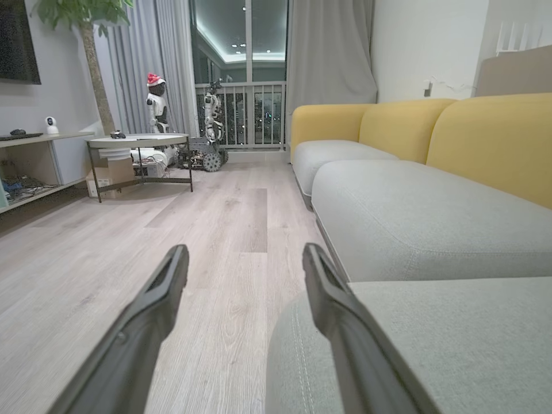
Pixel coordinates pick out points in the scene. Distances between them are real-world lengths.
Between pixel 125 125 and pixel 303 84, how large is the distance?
2.12 metres

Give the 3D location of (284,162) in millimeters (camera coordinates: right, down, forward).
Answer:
(103, -536, 3501)

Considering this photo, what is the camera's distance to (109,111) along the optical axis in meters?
2.54

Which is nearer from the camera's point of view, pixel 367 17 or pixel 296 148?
pixel 296 148

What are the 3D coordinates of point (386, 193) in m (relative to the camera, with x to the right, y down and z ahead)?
(0.359, -0.044, 0.988)

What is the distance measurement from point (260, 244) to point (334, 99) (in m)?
2.47

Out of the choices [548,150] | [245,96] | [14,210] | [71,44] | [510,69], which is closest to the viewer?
[548,150]

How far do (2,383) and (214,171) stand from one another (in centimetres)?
261.1

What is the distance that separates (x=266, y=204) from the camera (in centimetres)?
197.7

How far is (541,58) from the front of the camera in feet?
4.25

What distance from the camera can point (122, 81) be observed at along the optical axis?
3090 mm

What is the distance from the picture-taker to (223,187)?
96.38 inches

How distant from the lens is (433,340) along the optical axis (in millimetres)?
350

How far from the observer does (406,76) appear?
2504 millimetres

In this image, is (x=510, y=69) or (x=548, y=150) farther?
(x=510, y=69)

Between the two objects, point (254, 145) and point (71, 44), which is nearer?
point (71, 44)

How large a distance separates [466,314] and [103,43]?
3.57 m

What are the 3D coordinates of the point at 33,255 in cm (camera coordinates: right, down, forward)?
(-117.7, 23.5, 125.9)

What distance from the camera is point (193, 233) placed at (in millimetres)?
1523

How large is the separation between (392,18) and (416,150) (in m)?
1.83

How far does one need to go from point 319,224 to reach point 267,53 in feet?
9.35

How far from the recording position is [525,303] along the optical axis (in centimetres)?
42.1

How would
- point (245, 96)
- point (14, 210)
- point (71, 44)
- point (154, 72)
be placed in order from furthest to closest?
point (245, 96)
point (154, 72)
point (71, 44)
point (14, 210)
